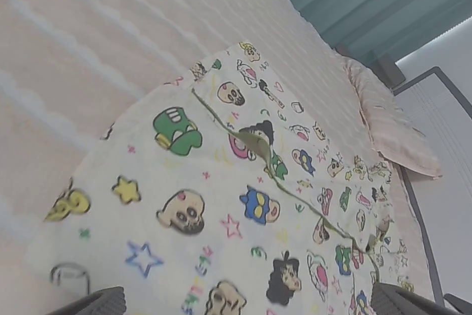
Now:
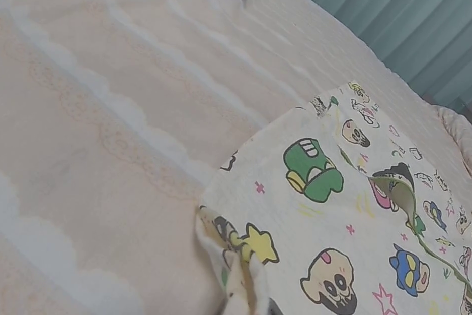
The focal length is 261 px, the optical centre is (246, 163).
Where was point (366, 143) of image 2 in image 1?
[240, 102]
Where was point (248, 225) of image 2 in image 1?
[119, 177]
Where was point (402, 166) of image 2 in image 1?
[266, 123]
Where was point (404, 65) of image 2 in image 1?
[321, 14]
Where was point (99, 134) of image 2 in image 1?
[13, 123]
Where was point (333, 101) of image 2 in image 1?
[215, 65]
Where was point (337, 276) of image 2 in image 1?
[189, 209]
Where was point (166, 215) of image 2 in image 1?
[63, 175]
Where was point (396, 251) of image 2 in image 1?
[247, 190]
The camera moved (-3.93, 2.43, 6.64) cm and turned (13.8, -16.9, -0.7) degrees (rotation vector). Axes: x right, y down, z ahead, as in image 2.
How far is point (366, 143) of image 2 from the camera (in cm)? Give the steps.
Same point in image 1: (240, 102)
Lens distortion: too large to triangulate
Depth by eye ≈ 27.4 cm
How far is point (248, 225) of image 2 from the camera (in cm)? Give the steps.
Same point in image 1: (119, 177)
Lens distortion: too large to triangulate
Depth by eye ≈ 12.7 cm
